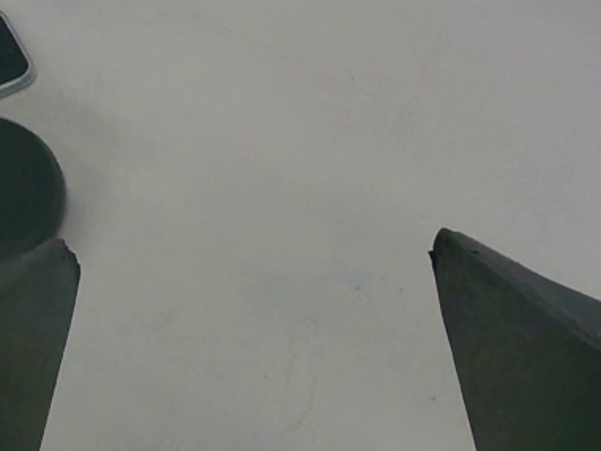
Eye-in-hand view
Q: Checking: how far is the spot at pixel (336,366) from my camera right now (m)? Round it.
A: Approx. 0.37 meters
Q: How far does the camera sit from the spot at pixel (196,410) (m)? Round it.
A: Approx. 0.35 meters
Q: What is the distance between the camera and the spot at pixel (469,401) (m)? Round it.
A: Approx. 0.13 meters
